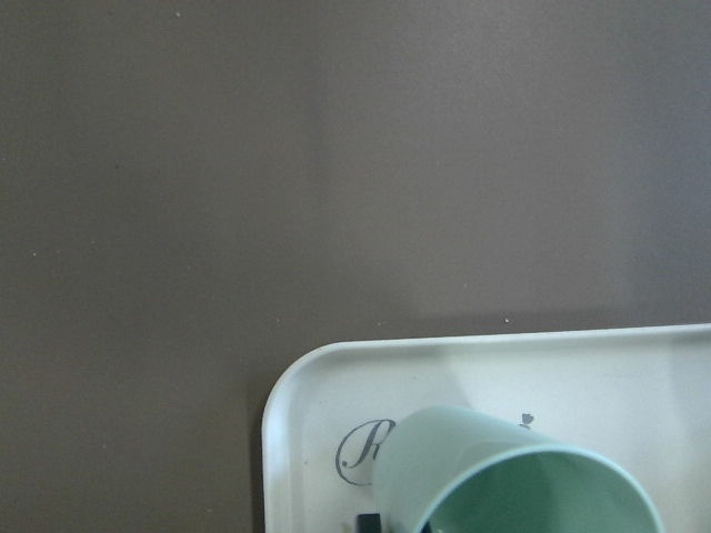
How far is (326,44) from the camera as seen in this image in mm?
220

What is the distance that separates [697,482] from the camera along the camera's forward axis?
236 millimetres

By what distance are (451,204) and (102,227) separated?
0.146 m

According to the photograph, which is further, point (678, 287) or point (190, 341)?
point (678, 287)

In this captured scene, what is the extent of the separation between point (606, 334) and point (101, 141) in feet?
0.755

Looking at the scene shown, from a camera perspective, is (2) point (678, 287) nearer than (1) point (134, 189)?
No

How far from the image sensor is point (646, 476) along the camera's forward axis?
23.4 centimetres

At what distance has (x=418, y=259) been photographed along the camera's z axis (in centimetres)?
22.4

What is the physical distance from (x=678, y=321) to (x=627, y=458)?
0.067 m

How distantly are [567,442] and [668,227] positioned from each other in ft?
0.357

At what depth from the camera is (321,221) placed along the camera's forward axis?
0.220 meters

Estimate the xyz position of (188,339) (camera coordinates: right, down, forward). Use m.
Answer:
(-0.069, 0.029, 0.214)

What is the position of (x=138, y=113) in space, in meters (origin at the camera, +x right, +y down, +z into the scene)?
(-0.089, -0.064, 0.212)

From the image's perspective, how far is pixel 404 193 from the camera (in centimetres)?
22.4

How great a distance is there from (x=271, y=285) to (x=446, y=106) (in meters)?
0.109

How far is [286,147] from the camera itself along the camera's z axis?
21.8cm

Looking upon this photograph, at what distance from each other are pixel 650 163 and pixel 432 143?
102mm

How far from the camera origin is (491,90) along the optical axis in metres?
0.229

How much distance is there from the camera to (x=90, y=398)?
209 mm

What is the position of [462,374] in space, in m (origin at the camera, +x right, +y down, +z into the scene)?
(0.046, 0.046, 0.225)

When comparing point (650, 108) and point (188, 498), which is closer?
point (188, 498)
